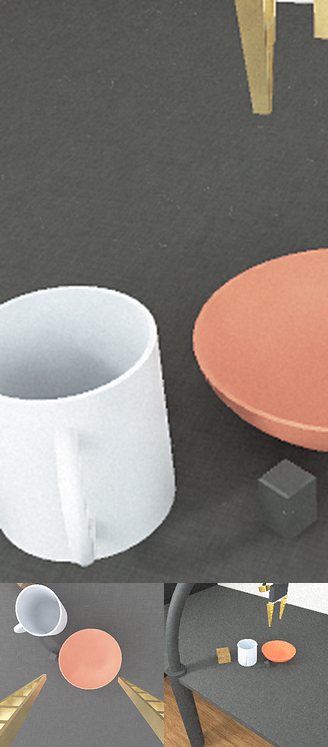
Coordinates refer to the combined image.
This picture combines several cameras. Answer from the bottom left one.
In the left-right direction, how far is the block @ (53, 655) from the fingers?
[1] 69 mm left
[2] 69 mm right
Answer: 1
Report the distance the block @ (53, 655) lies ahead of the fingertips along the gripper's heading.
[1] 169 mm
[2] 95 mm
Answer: 1
